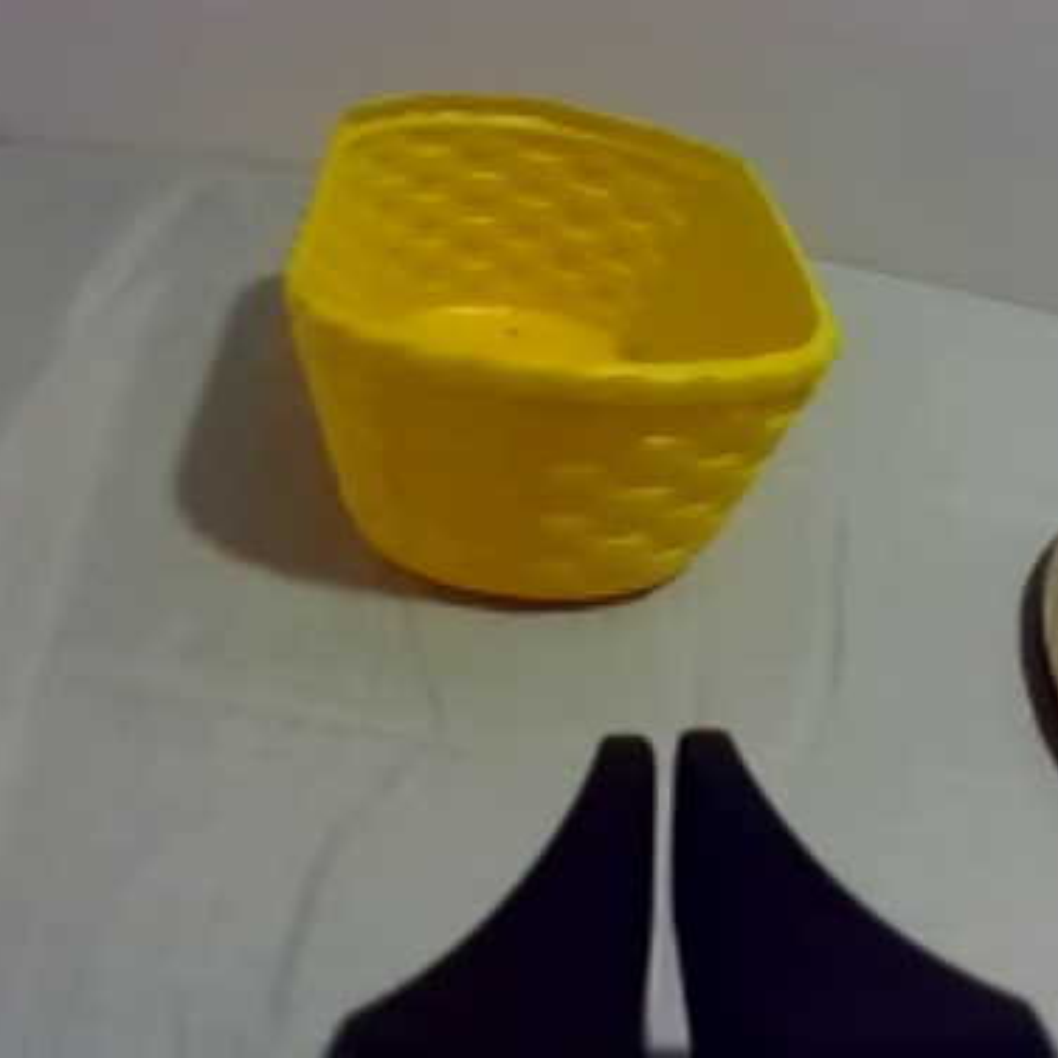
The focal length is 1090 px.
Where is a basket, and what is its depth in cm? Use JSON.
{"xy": [628, 277], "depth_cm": 53.7}
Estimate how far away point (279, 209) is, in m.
0.607
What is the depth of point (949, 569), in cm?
48.4
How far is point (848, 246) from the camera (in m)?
0.706
